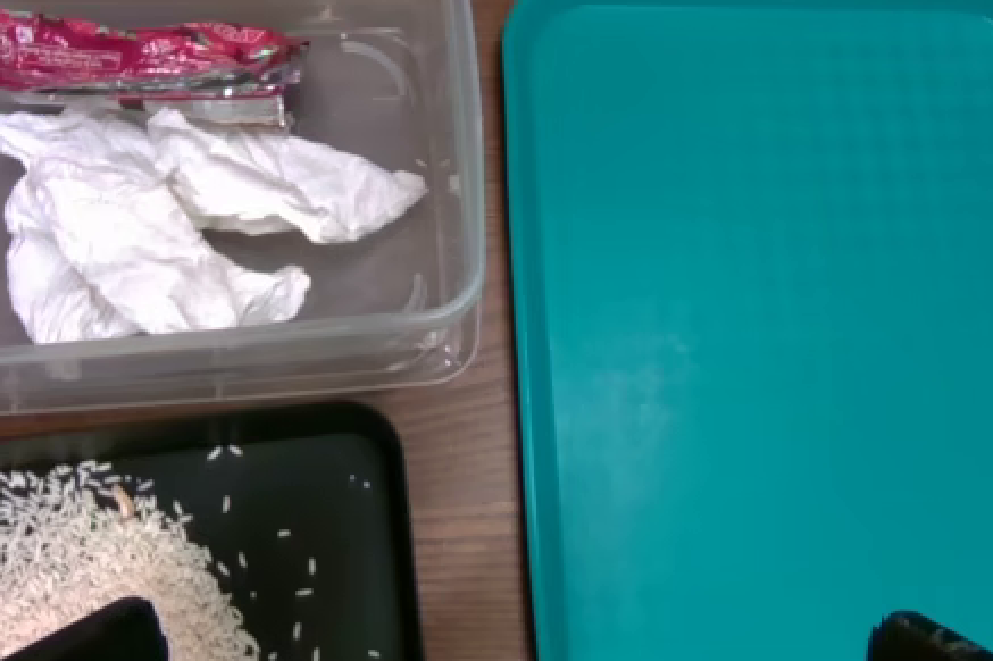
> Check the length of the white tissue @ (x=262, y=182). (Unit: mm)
It's 98 mm long.
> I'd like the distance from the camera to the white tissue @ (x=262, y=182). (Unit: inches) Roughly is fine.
It's about 12 in away.
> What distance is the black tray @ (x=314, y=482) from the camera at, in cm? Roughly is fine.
That's 32 cm.
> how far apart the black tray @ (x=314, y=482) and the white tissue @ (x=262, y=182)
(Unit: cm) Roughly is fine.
Looks like 13 cm.
